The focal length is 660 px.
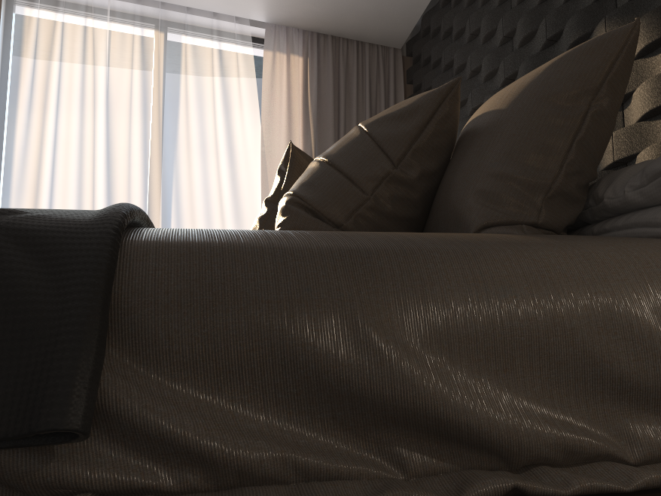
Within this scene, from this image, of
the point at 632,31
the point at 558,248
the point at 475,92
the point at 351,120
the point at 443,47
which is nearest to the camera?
the point at 558,248

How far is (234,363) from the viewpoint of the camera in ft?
2.42

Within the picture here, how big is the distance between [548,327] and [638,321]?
0.41ft

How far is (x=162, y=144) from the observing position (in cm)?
413

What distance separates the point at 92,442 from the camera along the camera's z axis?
2.26 ft

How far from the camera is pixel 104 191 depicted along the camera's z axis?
402cm

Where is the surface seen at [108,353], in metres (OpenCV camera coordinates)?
(-0.23, 0.11, 0.72)

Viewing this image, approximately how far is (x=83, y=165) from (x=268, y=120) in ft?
3.61

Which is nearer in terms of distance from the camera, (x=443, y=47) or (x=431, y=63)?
(x=443, y=47)

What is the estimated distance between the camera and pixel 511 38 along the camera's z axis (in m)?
2.92

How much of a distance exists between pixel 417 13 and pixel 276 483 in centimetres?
390

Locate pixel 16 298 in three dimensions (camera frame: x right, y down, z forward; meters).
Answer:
(-0.30, 0.05, 0.69)

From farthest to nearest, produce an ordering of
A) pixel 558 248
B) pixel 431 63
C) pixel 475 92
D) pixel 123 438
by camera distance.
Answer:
pixel 431 63
pixel 475 92
pixel 558 248
pixel 123 438

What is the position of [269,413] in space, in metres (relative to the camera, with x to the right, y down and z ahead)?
(-0.07, 0.18, 0.74)

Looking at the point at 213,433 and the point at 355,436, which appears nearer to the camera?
the point at 213,433

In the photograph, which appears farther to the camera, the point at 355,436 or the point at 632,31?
the point at 632,31

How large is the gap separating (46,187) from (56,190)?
0.09m

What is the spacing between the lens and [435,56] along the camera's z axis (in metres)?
3.89

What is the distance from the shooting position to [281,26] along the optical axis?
4.44 metres

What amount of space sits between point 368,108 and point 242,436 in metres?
3.96

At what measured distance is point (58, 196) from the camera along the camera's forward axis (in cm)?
387

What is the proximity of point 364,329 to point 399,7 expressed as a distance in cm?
373

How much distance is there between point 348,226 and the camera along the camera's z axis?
4.79 feet
